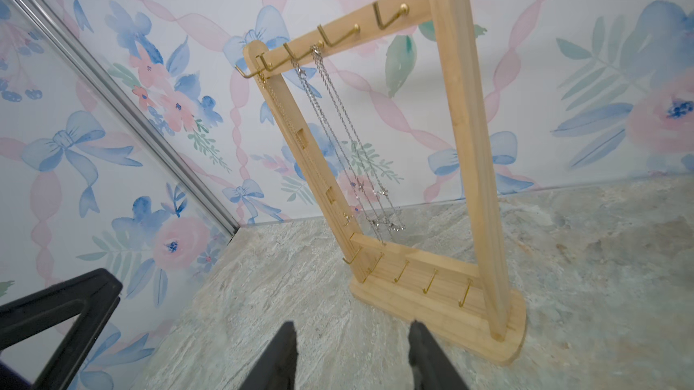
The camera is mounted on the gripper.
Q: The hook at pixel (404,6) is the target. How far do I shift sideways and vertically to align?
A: Just 29 millimetres right and 103 millimetres up.
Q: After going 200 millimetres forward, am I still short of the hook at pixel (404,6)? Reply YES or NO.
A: NO
